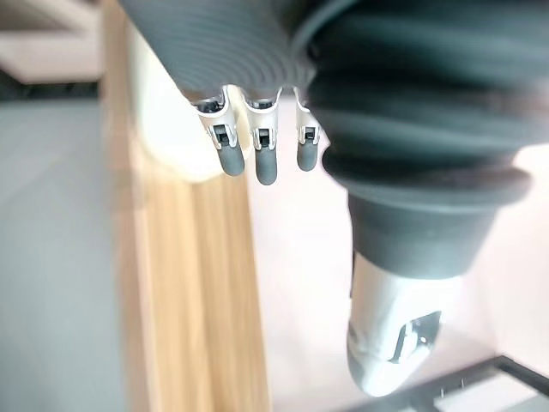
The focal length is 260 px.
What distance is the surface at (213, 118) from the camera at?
10.8 cm.
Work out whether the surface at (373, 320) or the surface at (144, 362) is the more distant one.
The surface at (144, 362).
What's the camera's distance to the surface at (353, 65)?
5.0 cm.
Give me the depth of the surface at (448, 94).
4.5 cm.
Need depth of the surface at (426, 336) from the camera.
8.1 cm.
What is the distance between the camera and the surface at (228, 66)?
6.8 cm.
